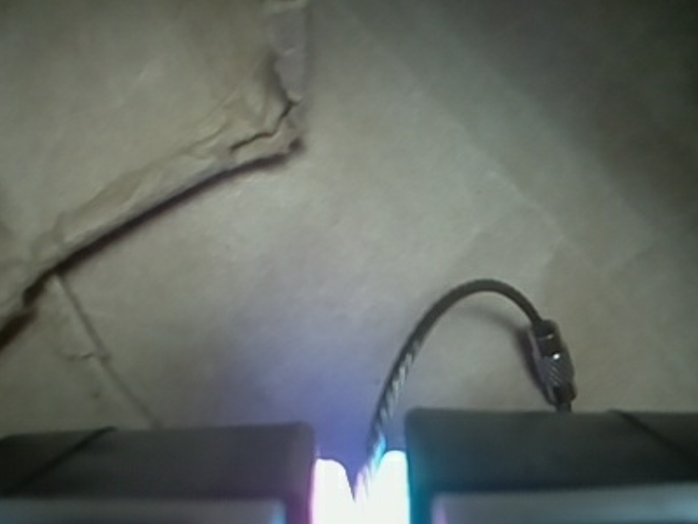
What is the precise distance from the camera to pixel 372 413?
0.267ft

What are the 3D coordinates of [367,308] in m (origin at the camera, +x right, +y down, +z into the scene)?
(0.003, 0.007, 0.082)

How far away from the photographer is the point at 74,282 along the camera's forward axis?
0.076 m

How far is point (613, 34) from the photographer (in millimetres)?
80

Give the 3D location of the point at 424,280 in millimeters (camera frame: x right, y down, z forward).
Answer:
(11, 3, 84)

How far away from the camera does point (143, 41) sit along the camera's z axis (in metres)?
0.079

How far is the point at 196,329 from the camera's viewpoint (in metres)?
0.078

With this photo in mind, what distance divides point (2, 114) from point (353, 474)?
0.069 meters

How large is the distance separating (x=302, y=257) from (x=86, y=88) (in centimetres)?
3.8

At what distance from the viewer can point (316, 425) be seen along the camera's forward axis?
0.263ft

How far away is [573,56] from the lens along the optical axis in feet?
0.272

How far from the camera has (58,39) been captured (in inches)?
3.03

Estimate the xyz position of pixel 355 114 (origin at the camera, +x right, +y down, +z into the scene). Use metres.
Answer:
(0.001, -0.021, 0.084)

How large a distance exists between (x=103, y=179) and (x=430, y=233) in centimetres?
4.6

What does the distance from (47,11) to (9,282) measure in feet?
0.124

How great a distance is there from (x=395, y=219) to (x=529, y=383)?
31mm

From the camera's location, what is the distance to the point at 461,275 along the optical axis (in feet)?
0.278
